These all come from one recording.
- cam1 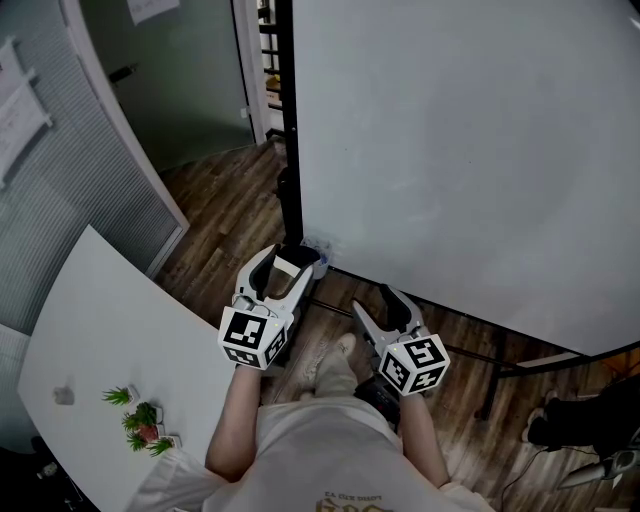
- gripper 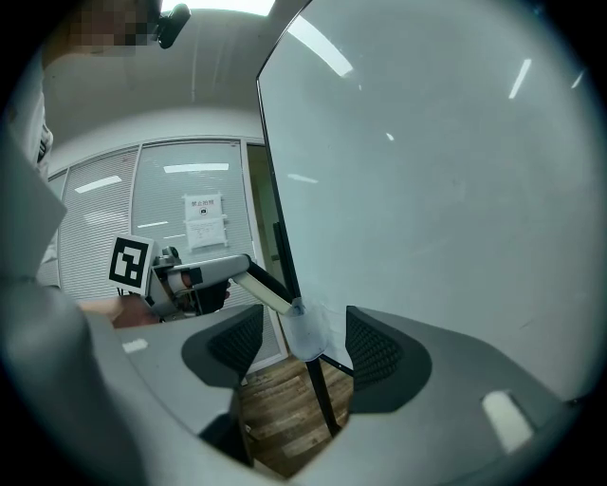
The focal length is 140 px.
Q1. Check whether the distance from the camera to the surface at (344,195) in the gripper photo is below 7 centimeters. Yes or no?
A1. No.

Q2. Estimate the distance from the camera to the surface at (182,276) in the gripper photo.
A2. 13.9 centimeters.

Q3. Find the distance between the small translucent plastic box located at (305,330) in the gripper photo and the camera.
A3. 21.3 centimeters.

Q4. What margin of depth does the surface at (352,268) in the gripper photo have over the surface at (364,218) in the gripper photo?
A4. 2.5 centimeters.

